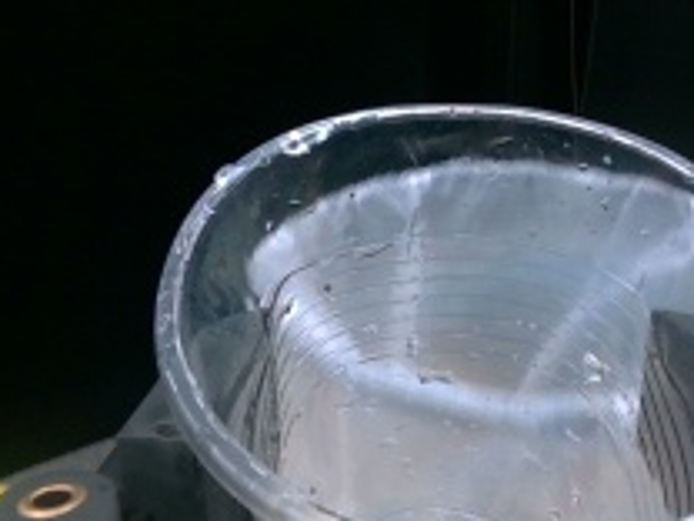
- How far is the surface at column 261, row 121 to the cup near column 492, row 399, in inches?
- My estimate is 46.6 in.
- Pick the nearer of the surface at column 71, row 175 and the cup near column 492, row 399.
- The cup near column 492, row 399 is the nearer one.
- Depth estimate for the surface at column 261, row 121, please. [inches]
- Looks like 50.5 in.
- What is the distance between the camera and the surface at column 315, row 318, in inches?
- The depth is 4.8 in.
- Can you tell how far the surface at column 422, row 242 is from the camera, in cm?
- About 12.4 cm from the camera.
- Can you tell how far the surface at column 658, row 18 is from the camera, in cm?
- It's roughly 151.3 cm from the lens.
